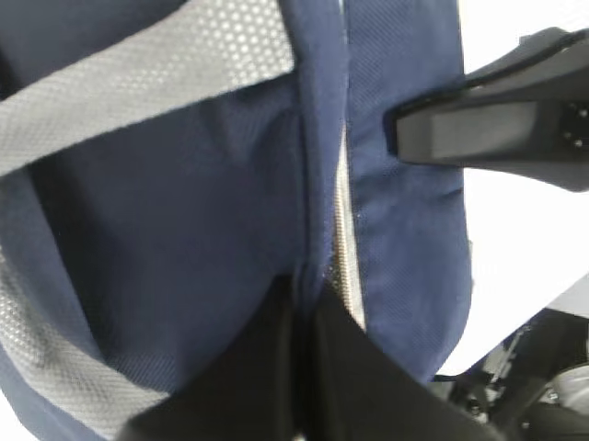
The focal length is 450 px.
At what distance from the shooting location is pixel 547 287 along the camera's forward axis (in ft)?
1.941

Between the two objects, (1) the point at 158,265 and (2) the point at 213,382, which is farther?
(1) the point at 158,265

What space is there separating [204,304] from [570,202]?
60.8 centimetres

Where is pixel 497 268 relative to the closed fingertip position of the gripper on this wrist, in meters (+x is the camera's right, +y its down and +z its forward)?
(0.237, 0.043, 0.417)

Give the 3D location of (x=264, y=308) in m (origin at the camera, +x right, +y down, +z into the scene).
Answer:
(-0.006, 0.022, 0.098)

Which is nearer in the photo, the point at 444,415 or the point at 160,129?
the point at 444,415

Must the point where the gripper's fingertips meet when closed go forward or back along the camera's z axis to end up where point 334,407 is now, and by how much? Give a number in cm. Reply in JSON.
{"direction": "back", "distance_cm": 5.7}

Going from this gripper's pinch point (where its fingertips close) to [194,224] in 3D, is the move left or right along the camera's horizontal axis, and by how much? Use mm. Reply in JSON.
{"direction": "left", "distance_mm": 31}

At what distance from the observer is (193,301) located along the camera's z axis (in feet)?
0.440

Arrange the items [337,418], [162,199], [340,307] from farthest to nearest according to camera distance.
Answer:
[162,199] → [340,307] → [337,418]

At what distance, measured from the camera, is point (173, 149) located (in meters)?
0.126

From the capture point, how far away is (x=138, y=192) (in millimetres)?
131

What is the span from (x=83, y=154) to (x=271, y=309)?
74 millimetres

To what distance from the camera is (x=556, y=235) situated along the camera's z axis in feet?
1.939

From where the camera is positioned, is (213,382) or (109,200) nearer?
(213,382)

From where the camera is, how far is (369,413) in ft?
0.200

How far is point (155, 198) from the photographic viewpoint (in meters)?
0.130

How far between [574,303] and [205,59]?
67.7 centimetres

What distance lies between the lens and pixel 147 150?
4.98 inches

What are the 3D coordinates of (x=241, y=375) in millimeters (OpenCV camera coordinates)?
(-8, 27, 72)

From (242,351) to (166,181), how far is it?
0.064 m

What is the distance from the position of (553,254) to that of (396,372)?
1.996 feet

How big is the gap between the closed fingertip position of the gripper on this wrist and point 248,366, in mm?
47

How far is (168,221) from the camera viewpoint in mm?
131

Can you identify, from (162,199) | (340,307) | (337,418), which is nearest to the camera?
(337,418)

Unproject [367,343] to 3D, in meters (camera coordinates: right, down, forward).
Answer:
(0.014, 0.026, 0.085)

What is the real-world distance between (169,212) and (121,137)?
25 mm
